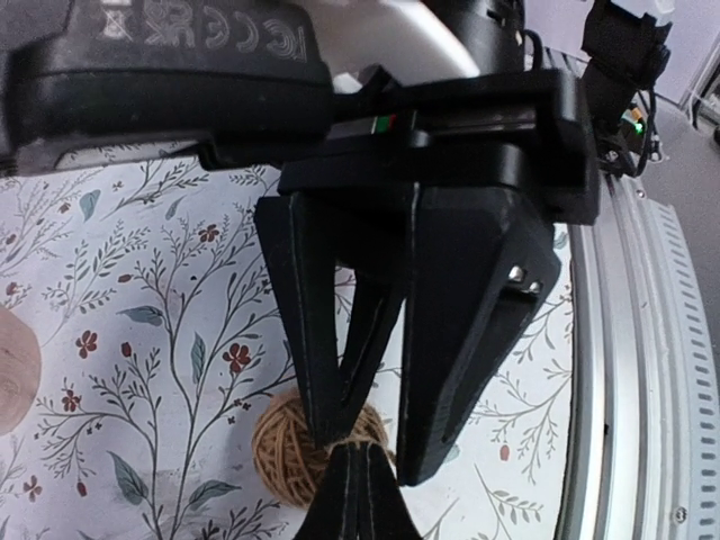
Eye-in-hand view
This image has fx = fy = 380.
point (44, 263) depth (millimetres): 211
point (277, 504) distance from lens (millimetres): 150
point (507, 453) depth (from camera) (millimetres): 169
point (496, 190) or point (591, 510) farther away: point (591, 510)
